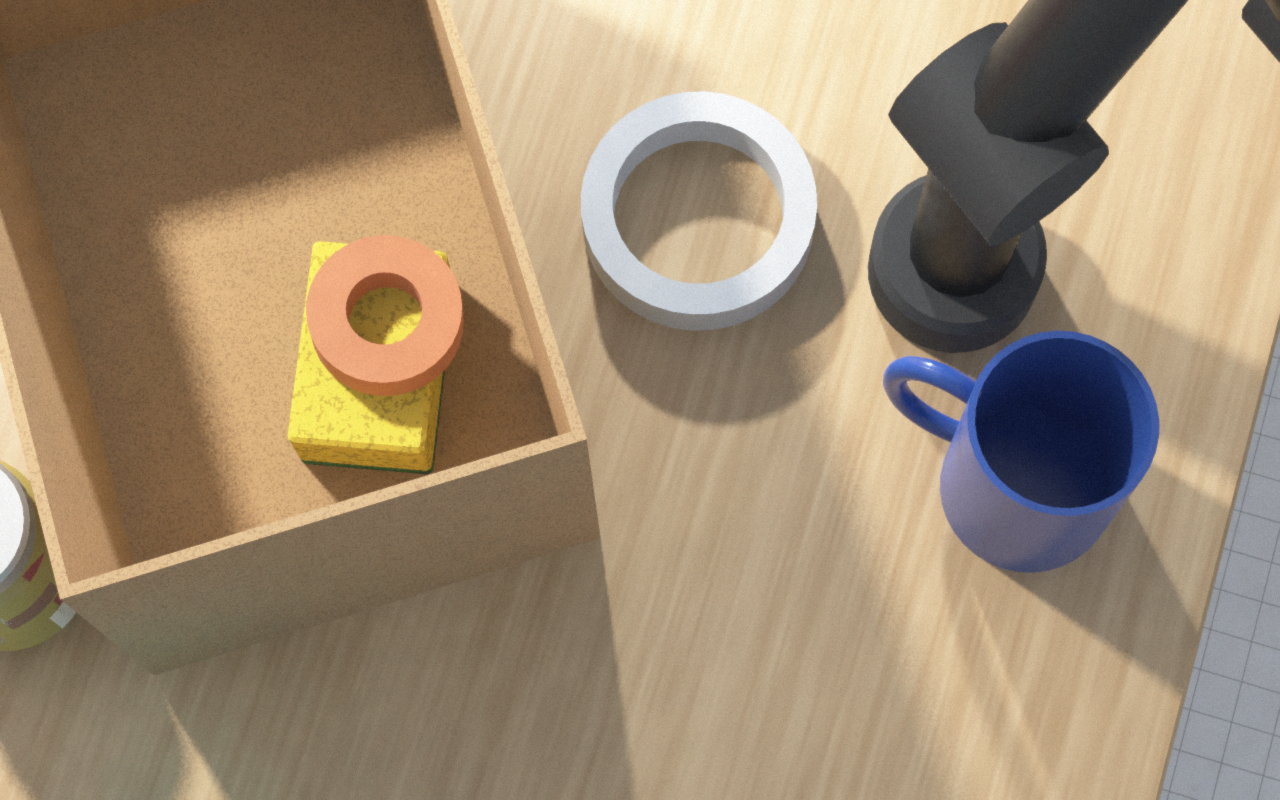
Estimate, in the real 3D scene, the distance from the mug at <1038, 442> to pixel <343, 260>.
distance from the mug at <1038, 442> to pixel <343, 260> is roughly 31.0 cm

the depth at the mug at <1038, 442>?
The mug at <1038, 442> appears at a camera distance of 109.8 cm.

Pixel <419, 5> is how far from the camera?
From the look of it, pixel <419, 5> is 115.9 cm from the camera.

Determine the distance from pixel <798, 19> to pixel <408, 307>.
As the crow flies, pixel <798, 19> to pixel <408, 307> is 23.2 cm.

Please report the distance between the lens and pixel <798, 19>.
The estimated depth of pixel <798, 19> from the camera is 115.8 cm.

